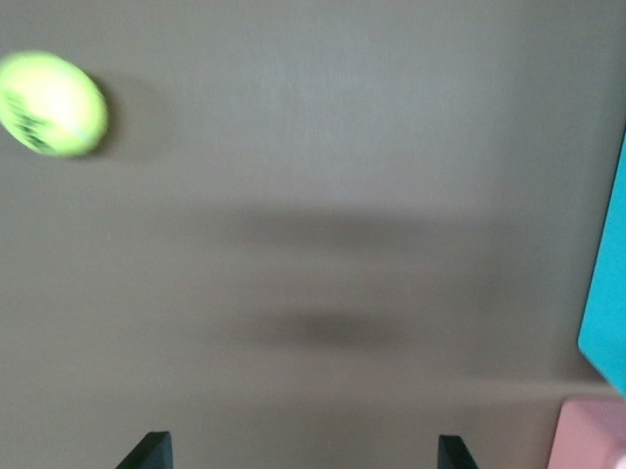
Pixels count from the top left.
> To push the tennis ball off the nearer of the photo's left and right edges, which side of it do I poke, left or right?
Right
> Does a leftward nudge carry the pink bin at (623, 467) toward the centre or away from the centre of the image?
Toward the centre
